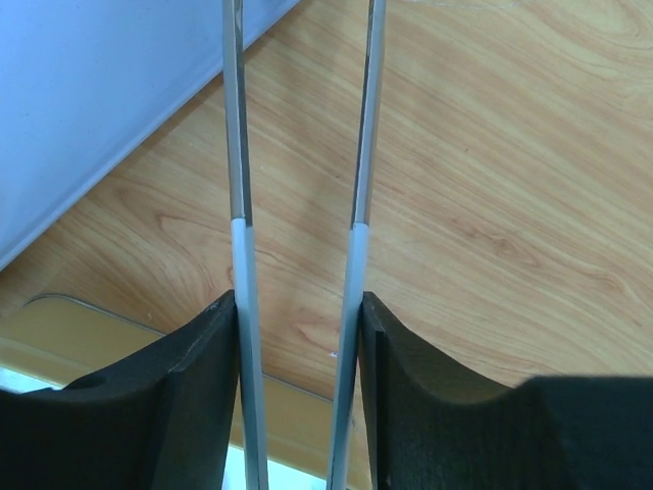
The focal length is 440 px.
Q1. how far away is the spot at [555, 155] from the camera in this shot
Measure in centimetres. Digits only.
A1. 21.1

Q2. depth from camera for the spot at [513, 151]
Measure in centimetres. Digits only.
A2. 20.9

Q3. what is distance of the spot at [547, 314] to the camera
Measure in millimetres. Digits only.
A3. 233

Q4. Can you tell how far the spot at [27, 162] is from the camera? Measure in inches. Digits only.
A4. 7.3

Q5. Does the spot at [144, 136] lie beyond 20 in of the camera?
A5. No

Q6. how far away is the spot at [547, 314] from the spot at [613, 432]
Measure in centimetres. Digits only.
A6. 22.4

